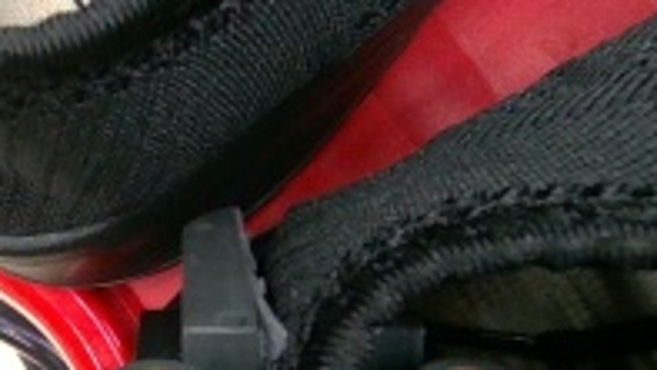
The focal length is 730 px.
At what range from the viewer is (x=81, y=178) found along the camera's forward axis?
9.6cm

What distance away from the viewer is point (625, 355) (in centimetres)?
15.2

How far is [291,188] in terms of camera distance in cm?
16.1

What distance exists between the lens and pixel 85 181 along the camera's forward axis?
0.319 ft

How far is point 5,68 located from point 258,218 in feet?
0.318

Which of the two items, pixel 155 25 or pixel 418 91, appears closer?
pixel 155 25

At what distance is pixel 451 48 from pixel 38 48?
0.113m

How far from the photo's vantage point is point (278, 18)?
83mm

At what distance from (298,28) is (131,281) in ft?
0.299

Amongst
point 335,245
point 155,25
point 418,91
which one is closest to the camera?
point 155,25

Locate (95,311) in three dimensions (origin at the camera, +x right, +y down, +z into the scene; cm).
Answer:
(-5.2, 2.8, 15.5)

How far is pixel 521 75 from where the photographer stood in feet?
0.525

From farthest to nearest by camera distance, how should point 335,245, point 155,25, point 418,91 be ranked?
1. point 418,91
2. point 335,245
3. point 155,25

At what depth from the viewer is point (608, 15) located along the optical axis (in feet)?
0.523

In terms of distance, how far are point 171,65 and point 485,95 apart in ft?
0.319

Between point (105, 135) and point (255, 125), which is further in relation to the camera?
point (255, 125)

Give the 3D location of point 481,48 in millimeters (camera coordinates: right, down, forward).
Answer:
(31, -29, 161)

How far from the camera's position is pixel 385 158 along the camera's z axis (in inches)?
6.39

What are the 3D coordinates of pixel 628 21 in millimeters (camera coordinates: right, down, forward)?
(59, -33, 159)

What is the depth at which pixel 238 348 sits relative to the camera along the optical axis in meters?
0.078

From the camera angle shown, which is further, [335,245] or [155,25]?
[335,245]

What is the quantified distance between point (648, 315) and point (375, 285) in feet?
0.295

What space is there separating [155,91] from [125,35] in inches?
0.56
